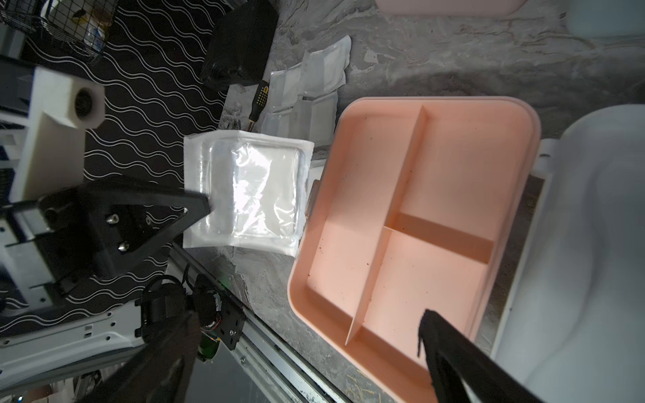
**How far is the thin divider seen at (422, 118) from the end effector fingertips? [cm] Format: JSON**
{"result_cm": 18.9}

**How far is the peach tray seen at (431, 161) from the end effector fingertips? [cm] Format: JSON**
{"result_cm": 17.1}

